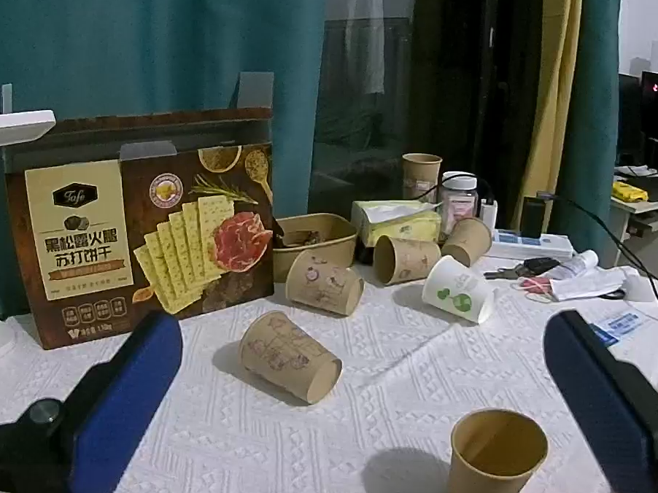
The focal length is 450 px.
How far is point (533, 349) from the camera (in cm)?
49.9
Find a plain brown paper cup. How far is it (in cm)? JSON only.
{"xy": [497, 447], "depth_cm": 30.2}
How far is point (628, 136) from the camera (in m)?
1.608
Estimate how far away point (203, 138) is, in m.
0.500
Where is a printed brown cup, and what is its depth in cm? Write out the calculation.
Position in the image: (315, 282)
Opposite edges: (288, 272), (359, 299)
Size in the image = √((359 − 288)² + (299 − 272)²) = 76 px
True size ≈ 9.7 cm
Distance = focal length × true size ÷ size in the image = 450 × 9.7 ÷ 76 = 57.4 cm
